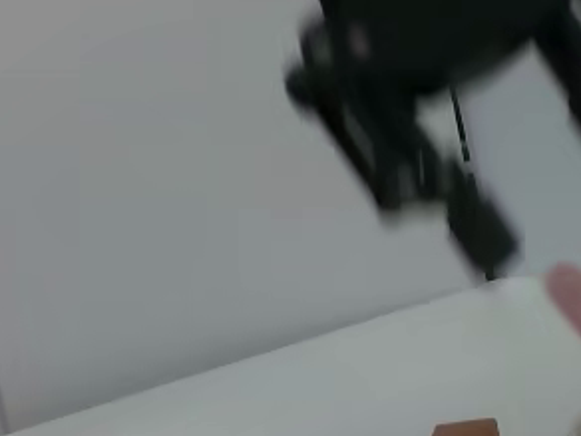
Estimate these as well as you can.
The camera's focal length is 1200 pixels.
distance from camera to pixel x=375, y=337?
0.908 meters.
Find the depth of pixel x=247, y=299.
0.949 meters.
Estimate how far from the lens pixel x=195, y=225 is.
0.934 meters.
